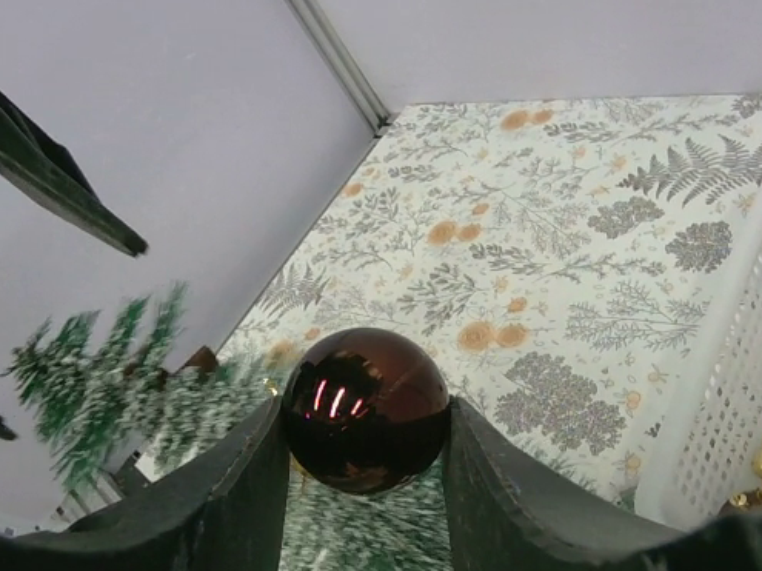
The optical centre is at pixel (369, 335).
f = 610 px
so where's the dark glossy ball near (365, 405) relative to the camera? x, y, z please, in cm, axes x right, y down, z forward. (-0.1, 1.4, 11.9)
